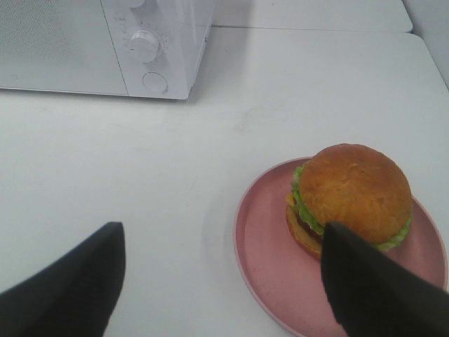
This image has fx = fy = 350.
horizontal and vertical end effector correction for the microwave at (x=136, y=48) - 10.6 centimeters to the left; 3.9 centimeters up
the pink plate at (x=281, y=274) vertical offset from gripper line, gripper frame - 16.6 centimeters down
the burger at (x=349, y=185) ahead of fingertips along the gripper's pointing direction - 16.6 centimeters
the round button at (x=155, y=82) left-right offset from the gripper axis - 9.2 centimeters to the left
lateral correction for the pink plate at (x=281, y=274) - 6.1 centimeters to the right
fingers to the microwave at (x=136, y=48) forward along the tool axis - 37.1 centimeters
